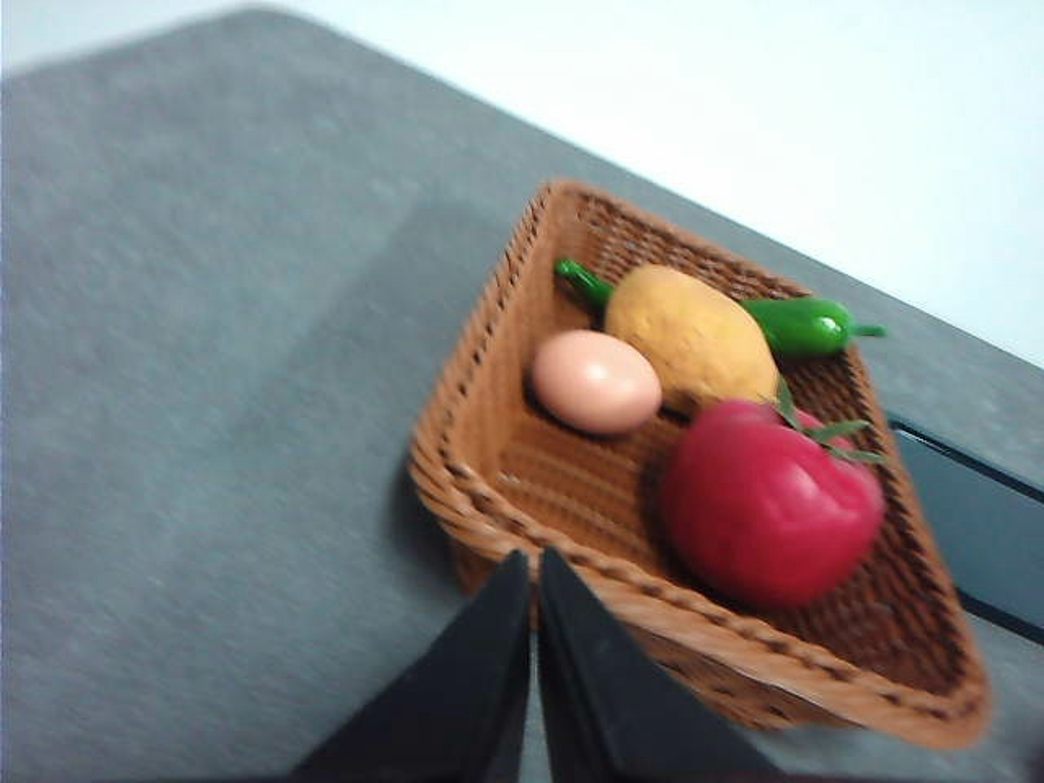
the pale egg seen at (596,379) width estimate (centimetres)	4.3
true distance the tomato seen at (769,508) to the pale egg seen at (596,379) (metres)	0.093
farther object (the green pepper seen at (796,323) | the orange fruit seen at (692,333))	green pepper
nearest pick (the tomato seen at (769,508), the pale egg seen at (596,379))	tomato
